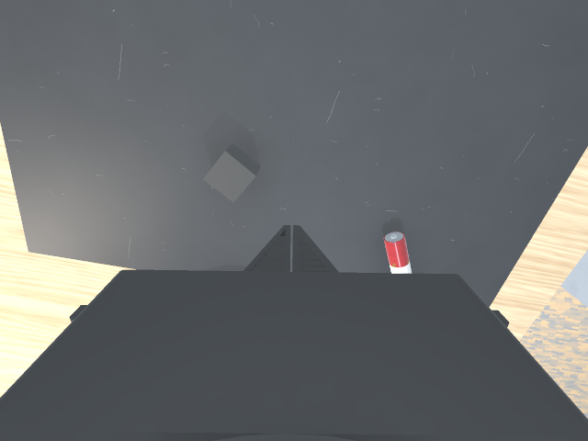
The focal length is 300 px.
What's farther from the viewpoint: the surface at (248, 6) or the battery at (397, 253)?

the battery at (397, 253)

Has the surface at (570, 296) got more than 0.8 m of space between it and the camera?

yes

